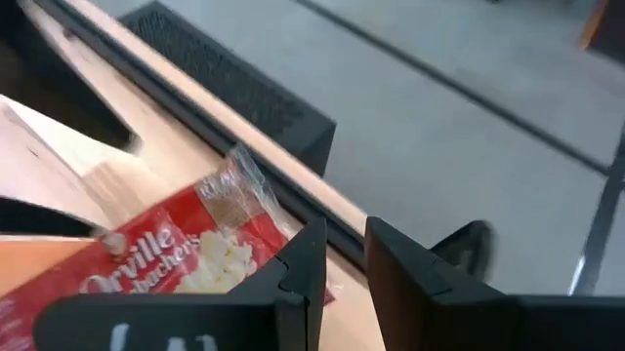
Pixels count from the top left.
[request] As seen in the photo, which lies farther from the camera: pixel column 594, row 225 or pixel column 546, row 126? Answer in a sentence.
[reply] From the camera's viewpoint, the farther of pixel column 594, row 225 and pixel column 546, row 126 is pixel column 546, row 126.
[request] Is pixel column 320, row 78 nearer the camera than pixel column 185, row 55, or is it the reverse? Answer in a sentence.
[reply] Comparing pixel column 320, row 78 with pixel column 185, row 55, the nearer to the camera is pixel column 185, row 55.
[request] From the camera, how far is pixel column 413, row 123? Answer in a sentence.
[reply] From where the picture was taken, pixel column 413, row 123 is about 1.313 metres away.
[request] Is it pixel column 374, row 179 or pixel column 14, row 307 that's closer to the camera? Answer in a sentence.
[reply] Out of pixel column 374, row 179 and pixel column 14, row 307, closest to the camera is pixel column 14, row 307.
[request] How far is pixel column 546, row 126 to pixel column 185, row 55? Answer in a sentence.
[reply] Measured point to point, pixel column 546, row 126 and pixel column 185, row 55 are 1.429 metres apart.
